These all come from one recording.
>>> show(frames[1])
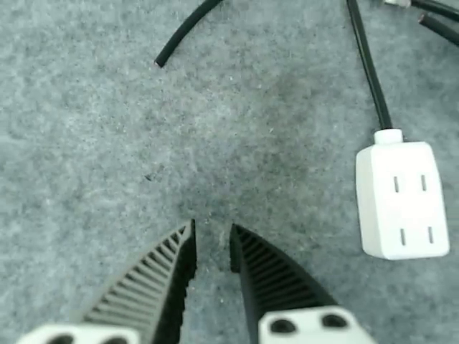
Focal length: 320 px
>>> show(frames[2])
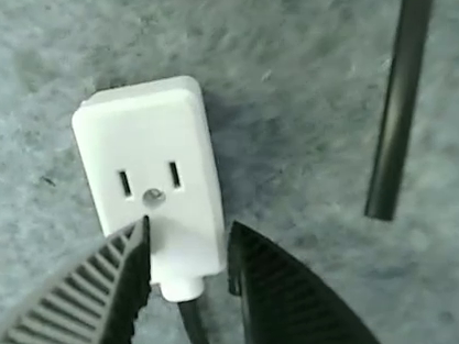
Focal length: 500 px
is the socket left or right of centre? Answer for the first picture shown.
right
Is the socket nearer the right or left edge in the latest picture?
left
